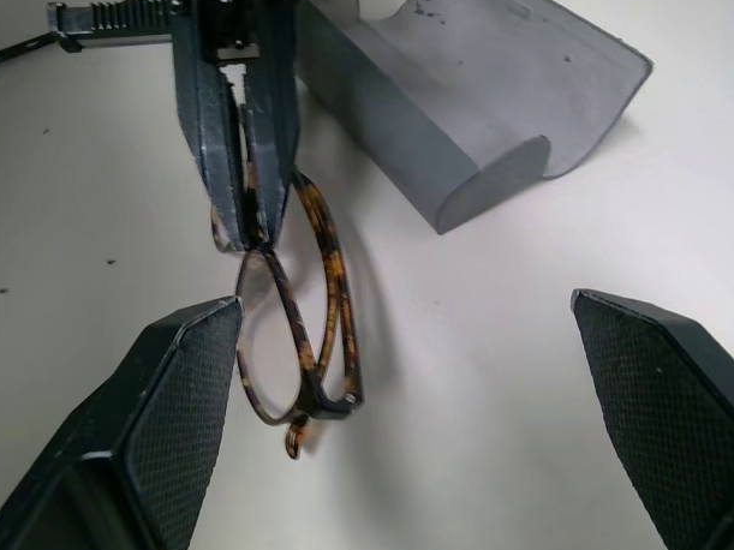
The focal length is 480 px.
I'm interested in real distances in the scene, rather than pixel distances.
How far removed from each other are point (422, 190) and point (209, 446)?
0.136 metres

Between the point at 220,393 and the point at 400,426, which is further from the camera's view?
the point at 400,426

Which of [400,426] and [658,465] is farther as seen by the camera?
[400,426]

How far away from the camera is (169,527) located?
0.213 ft

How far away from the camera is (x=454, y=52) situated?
0.857 ft

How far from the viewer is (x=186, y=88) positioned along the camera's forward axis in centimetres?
13.7

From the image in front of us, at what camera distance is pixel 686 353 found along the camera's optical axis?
0.224 feet

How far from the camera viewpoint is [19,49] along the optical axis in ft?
0.819

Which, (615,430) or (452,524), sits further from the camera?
(452,524)

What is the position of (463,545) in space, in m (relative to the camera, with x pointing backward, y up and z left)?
(-0.128, -0.074, -0.026)

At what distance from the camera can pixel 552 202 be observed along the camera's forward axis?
20.6 centimetres

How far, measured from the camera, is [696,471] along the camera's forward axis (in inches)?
2.57

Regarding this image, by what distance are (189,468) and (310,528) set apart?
0.243 feet

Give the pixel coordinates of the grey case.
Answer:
(465, 101)

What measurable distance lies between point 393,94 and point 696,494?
0.555 feet

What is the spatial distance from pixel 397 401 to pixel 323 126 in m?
0.137

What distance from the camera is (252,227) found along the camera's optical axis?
0.139 m

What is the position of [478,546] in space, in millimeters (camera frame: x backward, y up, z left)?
(-127, -74, -30)
